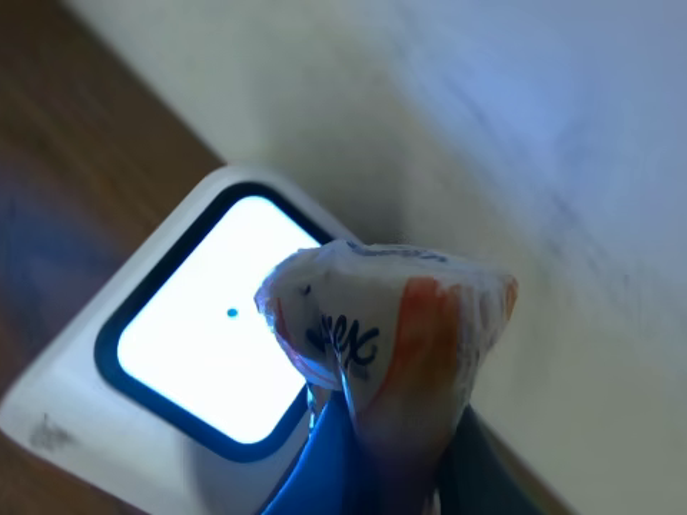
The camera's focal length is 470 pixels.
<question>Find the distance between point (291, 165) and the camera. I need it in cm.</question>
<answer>That's 25.5 cm.</answer>
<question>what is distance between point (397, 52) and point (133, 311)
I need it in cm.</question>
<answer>Roughly 13.5 cm.</answer>
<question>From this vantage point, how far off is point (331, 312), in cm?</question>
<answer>Around 8.3 cm.</answer>
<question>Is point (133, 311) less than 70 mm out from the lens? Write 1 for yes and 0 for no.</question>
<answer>0</answer>
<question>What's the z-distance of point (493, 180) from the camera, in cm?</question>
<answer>It's roughly 19.6 cm from the lens.</answer>
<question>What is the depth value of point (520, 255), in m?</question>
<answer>About 0.212 m from the camera.</answer>
